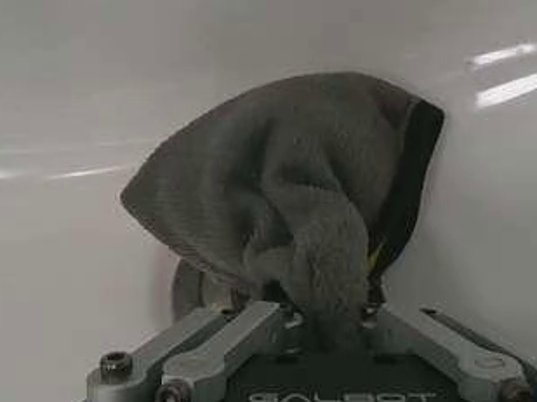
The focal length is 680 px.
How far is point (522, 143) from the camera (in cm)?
22.0
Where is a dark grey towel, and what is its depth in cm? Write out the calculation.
Location: (284, 194)
Endpoints: (180, 132), (408, 239)
Apparent span = sqrt((408 - 180)^2 + (239 - 132)^2) = 252 px
True span: about 8.3 cm
Depth = focal length * true span / apparent span = 680 * 8.3 / 252 = 22.4 cm
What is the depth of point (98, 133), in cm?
28.5
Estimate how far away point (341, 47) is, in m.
0.24
